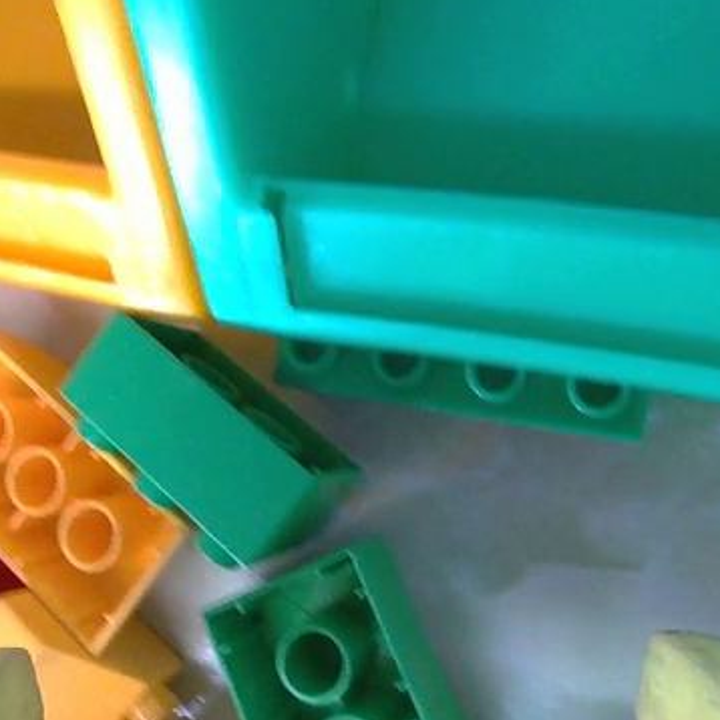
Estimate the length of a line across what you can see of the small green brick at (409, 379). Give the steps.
Actual size ≈ 6.2 cm
Opposite edges: (279, 359), (646, 417)
Size in pixels = √((646 - 279)² + (417 - 359)²) = 372 px
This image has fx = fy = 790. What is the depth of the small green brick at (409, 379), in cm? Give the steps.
Depth = focal length × actual size / size in pixels = 790 × 6.2 / 372 = 13.2 cm
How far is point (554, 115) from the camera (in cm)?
14.7
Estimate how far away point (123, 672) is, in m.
0.15
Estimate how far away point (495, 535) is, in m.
0.15
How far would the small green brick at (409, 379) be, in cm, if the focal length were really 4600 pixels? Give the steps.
Depth = focal length × actual size / size in pixels = 4600 × 6.2 / 372 = 76.7 cm
